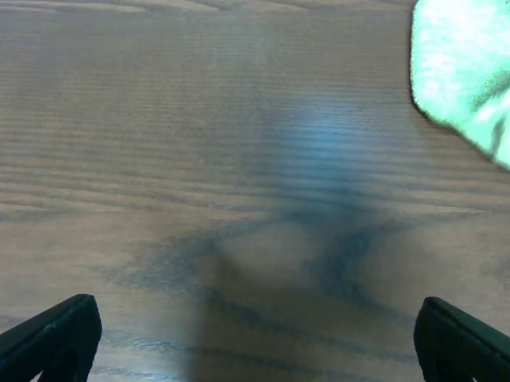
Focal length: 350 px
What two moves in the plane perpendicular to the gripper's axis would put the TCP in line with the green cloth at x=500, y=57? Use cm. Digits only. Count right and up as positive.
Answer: (18.4, 5.0)
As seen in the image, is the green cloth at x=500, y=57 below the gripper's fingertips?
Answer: no
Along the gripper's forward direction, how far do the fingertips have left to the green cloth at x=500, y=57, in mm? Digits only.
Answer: 202
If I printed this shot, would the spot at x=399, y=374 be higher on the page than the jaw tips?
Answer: no
